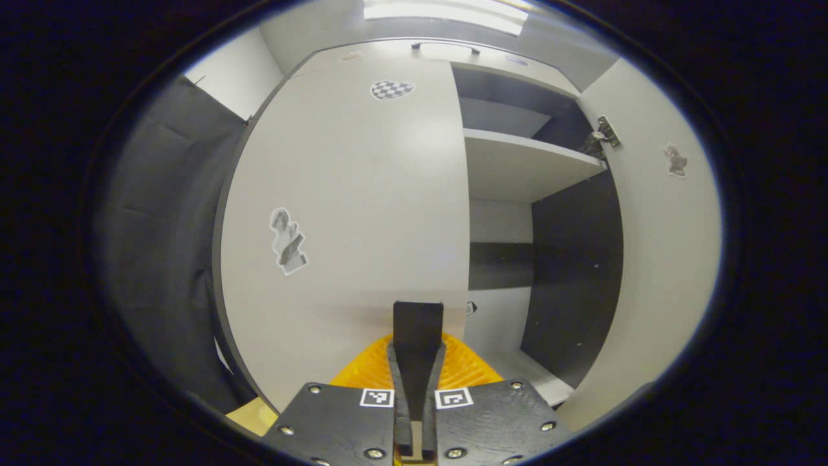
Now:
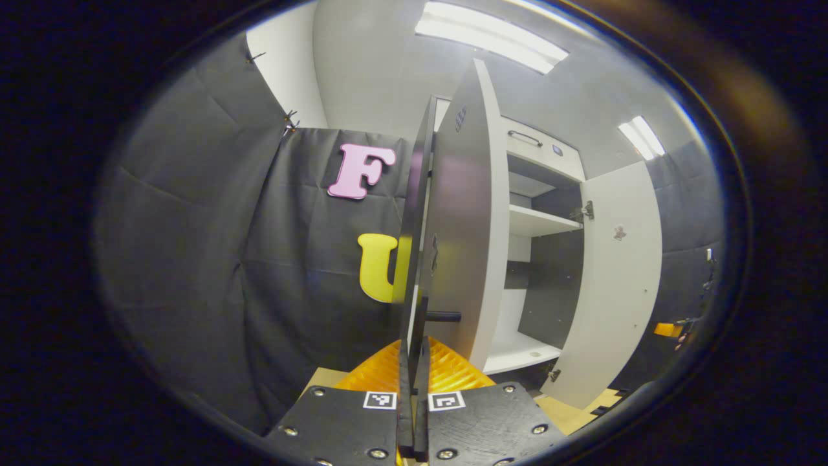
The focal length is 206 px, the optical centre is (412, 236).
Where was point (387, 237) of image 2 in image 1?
hidden
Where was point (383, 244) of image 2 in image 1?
hidden
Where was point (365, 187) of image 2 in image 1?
hidden
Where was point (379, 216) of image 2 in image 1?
hidden
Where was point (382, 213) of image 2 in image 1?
hidden
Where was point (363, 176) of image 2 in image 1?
hidden
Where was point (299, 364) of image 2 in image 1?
hidden
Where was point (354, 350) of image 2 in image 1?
hidden
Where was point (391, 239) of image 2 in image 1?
hidden
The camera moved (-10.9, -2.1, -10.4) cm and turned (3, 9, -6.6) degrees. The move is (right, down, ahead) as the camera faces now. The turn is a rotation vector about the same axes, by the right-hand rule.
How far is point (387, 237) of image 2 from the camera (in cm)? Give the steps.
In image 1: hidden, so can't triangulate
Depth ≈ 37.0 cm
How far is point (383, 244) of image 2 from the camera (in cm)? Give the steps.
In image 1: hidden, so can't triangulate
Depth ≈ 36.4 cm
